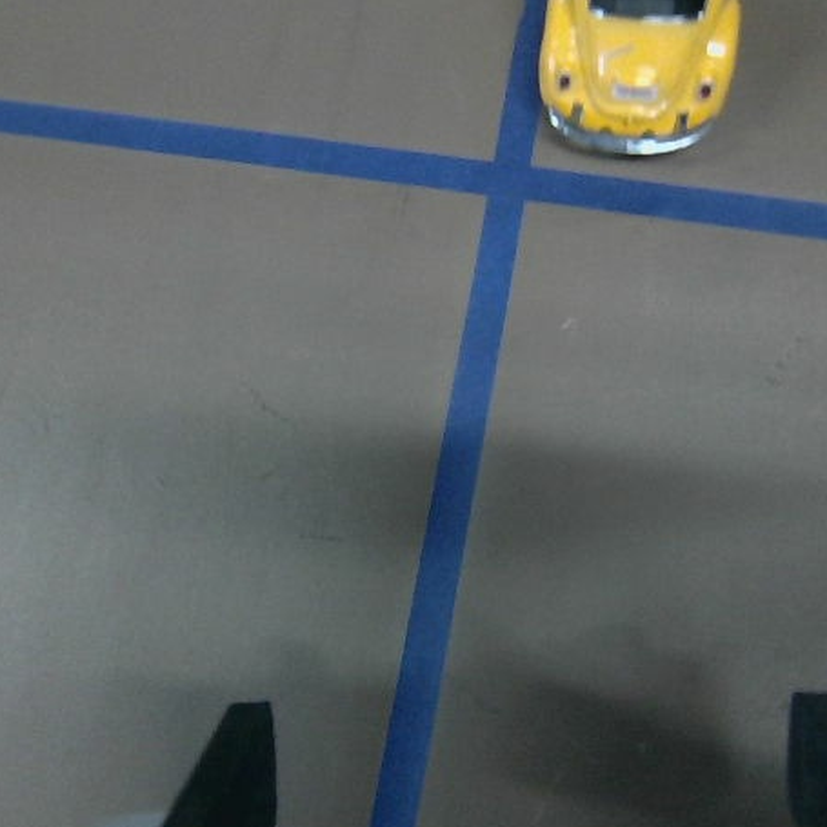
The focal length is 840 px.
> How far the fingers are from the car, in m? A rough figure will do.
0.15 metres
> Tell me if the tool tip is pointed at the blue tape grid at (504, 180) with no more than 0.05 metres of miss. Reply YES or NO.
NO
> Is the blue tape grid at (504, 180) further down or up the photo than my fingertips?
up
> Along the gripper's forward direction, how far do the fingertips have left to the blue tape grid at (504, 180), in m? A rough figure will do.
0.08 metres
